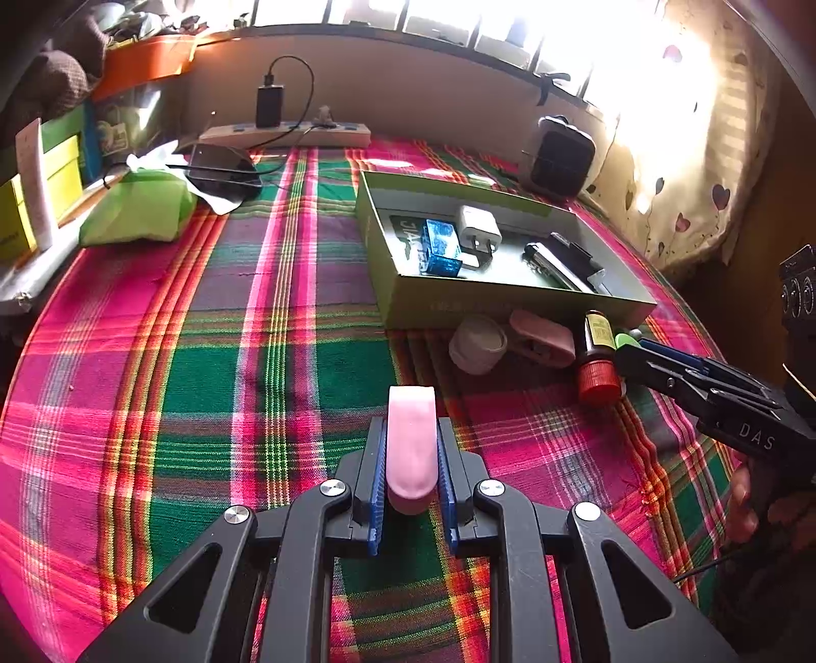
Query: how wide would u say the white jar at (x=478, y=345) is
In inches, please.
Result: 1.1
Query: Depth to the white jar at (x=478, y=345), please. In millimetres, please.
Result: 150
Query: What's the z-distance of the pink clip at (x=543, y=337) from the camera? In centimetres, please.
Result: 16.1
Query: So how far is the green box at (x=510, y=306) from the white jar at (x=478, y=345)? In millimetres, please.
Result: 38
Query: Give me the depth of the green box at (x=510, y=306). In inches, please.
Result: 6.7
